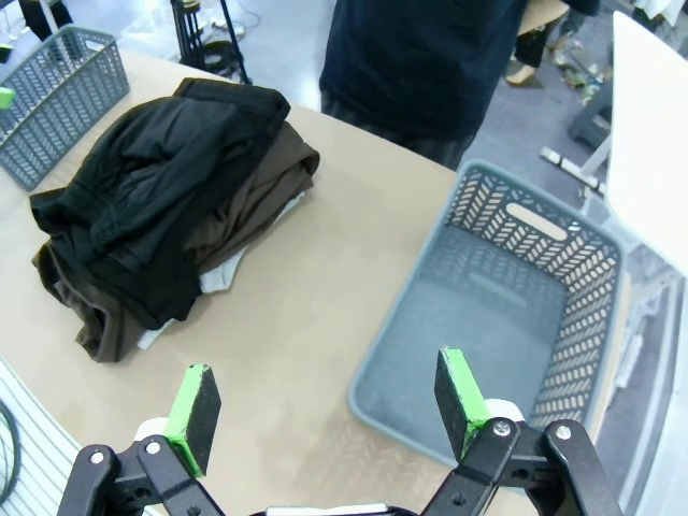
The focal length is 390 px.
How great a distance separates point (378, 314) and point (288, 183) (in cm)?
19.1

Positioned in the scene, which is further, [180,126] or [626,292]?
[626,292]

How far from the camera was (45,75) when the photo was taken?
567 mm

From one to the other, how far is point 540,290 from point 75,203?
0.58m

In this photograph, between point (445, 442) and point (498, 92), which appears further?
point (498, 92)

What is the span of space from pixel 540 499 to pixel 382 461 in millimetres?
337

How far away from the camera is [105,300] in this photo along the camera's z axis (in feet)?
1.24

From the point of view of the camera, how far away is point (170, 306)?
0.39m

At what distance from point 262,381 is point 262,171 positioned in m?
0.24

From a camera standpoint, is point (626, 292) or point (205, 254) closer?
point (205, 254)

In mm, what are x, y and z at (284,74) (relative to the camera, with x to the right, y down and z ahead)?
(-312, -1028, 1894)

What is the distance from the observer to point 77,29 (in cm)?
54.1

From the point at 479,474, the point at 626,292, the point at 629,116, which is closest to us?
the point at 479,474

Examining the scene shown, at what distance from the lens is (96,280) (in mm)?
371

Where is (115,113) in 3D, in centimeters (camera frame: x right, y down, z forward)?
(-41.5, -28.2, 59.1)

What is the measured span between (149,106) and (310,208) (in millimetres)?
250

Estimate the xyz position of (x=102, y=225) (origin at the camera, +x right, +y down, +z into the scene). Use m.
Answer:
(-0.240, -0.043, 0.339)

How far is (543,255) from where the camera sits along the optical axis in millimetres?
467

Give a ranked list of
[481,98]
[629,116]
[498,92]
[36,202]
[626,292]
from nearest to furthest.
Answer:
[36,202], [626,292], [481,98], [629,116], [498,92]

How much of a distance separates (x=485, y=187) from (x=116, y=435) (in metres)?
0.53

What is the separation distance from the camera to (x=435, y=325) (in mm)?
457

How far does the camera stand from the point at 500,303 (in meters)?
0.47

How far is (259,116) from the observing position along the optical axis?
42.9 cm
